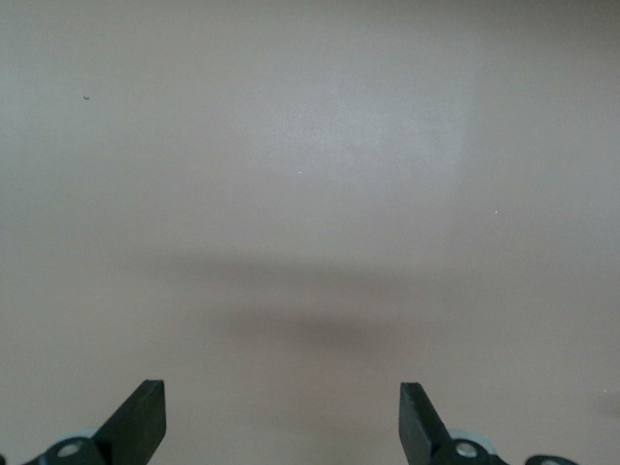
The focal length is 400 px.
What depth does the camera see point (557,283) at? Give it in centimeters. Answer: 55.0cm
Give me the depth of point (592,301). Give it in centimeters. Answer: 55.2cm
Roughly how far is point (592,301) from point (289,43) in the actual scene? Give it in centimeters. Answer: 54.4cm
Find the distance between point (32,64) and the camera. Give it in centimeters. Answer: 53.5cm
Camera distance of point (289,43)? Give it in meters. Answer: 0.521m
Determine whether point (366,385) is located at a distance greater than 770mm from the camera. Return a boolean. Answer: False
